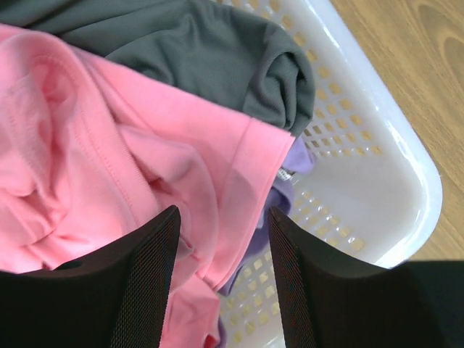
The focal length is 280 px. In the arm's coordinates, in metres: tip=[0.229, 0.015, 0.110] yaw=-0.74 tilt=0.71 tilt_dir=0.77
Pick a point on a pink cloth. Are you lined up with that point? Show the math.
Pink cloth: pixel (105, 145)
Going straight down, the gripper lands at: (221, 203)
Error right in the picture ≈ -0.063 m
Error up in the picture ≈ 0.035 m
Picture right, in the arm's axes = (cos(yaw), sin(yaw)) = (cos(-0.74), sin(-0.74)) = (0.738, -0.674)
Picture up, in the arm's axes = (-sin(yaw), cos(yaw)) = (0.674, 0.738)
Move = error right · picture right + error up · picture up = -0.063 · (0.738, -0.674) + 0.035 · (0.674, 0.738) = (-0.023, 0.068) m
Target = tip + move = (0.229, 0.015) + (-0.023, 0.068) = (0.206, 0.083) m
Distance to move = √((-0.023)² + 0.068²) = 0.072 m
Lined up (within 0.02 m)? 0.072 ≥ 0.02, so no
